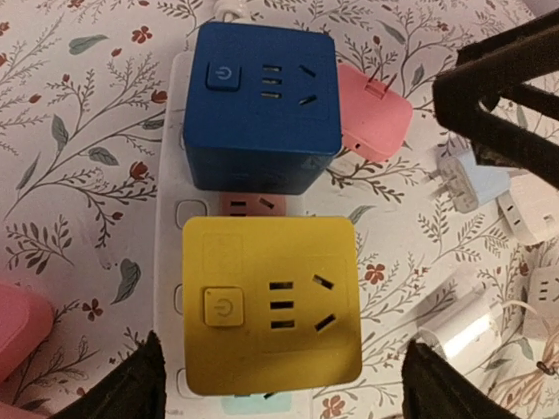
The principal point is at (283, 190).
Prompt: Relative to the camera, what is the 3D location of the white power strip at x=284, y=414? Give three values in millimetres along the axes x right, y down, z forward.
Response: [1, 111, 144]

